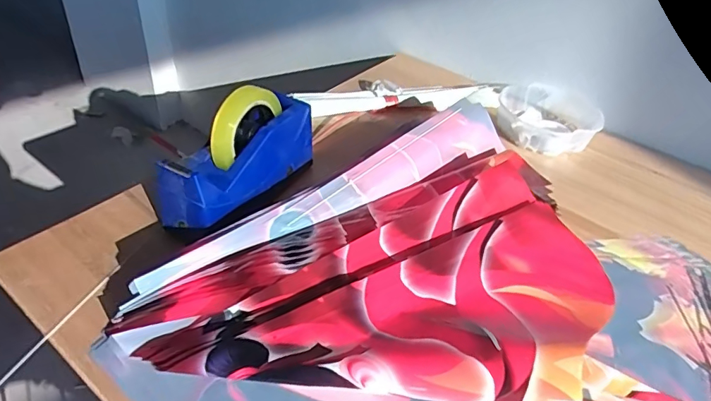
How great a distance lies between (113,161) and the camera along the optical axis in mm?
1307

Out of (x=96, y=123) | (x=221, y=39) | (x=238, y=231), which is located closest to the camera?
(x=238, y=231)

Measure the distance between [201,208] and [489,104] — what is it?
0.54 meters

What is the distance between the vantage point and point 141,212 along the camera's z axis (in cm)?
54.5

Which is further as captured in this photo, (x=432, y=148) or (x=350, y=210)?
(x=432, y=148)

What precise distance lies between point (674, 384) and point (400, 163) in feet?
1.17

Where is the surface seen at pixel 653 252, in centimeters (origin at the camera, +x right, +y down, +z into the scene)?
(36.2, 6.3, 56.9)

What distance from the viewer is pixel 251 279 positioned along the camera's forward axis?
44.5 centimetres

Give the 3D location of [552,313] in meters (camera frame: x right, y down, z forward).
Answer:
(0.192, 0.110, 0.458)

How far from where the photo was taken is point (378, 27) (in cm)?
110.4

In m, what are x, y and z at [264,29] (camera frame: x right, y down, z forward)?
(-0.243, -0.456, 1.249)

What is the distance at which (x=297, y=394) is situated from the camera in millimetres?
389

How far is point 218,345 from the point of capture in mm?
399

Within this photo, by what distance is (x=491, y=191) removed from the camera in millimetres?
566

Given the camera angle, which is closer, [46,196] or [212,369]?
[212,369]

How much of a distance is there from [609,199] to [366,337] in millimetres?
442

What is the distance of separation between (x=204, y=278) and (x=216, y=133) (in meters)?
0.15

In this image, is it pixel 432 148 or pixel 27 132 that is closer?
pixel 432 148

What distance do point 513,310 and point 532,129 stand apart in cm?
35.5

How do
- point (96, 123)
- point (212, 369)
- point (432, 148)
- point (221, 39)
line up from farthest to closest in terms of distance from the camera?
point (96, 123), point (221, 39), point (432, 148), point (212, 369)

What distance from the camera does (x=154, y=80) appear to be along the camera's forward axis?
1.43m

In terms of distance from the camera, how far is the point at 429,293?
46.6 cm

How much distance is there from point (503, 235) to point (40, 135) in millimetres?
1508
